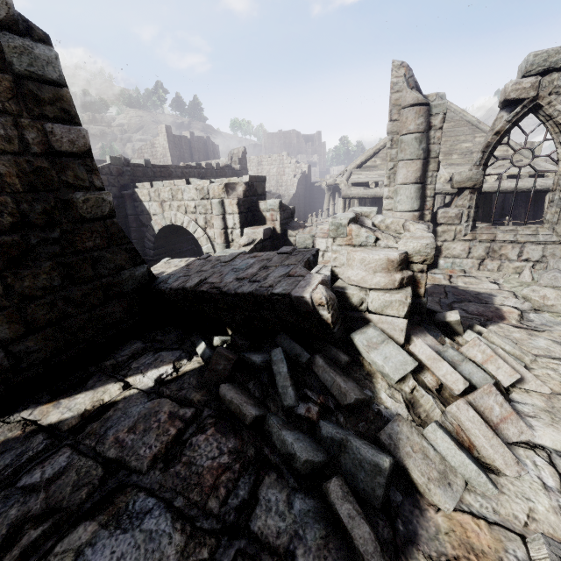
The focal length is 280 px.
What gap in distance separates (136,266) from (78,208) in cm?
138

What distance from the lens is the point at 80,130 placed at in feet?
13.9

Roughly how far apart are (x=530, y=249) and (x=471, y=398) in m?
6.45

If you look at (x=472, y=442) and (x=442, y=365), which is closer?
(x=472, y=442)

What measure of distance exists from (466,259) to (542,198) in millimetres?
9417

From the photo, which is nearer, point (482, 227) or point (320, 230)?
point (482, 227)

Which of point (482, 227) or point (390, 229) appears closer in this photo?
point (390, 229)

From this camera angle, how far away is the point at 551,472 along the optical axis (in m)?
2.54

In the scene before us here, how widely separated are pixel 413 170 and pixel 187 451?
7.83m

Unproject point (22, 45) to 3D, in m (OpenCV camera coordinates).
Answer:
(-3.28, -2.99, 3.56)

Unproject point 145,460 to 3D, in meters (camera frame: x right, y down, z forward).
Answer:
(-1.38, 1.84, 2.87)

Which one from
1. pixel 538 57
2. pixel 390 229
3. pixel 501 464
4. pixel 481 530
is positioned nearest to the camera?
pixel 481 530

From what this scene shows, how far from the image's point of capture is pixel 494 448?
8.70 ft

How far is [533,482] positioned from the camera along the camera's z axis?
2463 mm

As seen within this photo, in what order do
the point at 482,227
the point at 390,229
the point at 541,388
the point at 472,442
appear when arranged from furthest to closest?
the point at 482,227, the point at 390,229, the point at 541,388, the point at 472,442

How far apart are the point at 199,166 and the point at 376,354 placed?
1540 centimetres

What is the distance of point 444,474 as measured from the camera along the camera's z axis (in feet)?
8.07

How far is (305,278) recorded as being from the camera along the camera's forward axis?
3.59 m

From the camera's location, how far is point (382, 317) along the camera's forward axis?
3.59 m

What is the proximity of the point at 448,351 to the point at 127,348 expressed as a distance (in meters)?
5.09

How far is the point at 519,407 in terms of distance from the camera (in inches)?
128

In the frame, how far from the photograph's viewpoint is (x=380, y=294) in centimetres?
353

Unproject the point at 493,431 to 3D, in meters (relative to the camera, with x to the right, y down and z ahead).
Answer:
(2.21, 1.56, 2.90)
